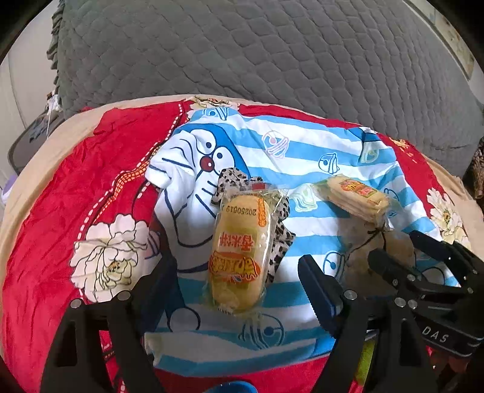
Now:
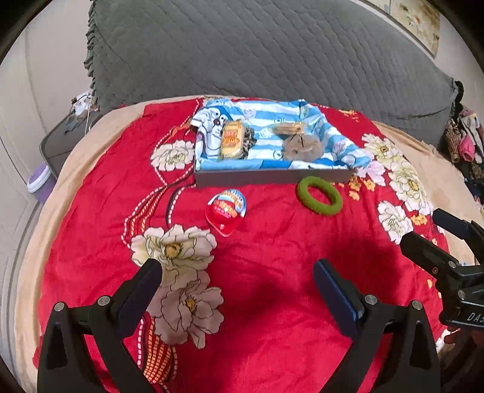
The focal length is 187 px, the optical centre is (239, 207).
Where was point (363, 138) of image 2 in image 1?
[428, 197]
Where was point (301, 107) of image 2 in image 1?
[366, 143]
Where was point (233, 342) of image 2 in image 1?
out of view
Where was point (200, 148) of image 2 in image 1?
hidden
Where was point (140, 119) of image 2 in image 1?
[87, 139]
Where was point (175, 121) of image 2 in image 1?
[134, 149]
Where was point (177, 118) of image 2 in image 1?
[139, 142]
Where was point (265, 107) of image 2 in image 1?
[308, 136]
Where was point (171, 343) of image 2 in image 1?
out of view
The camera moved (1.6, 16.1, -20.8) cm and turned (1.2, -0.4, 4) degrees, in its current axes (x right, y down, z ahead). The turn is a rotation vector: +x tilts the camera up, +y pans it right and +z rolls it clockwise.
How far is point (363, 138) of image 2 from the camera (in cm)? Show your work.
Same point in image 1: (428, 197)
Lens distortion: too large to triangulate
Depth by eye ≈ 43.3 cm
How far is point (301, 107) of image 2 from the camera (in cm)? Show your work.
Same point in image 1: (366, 143)
Lens distortion: too large to triangulate
Depth by eye ≈ 42.5 cm
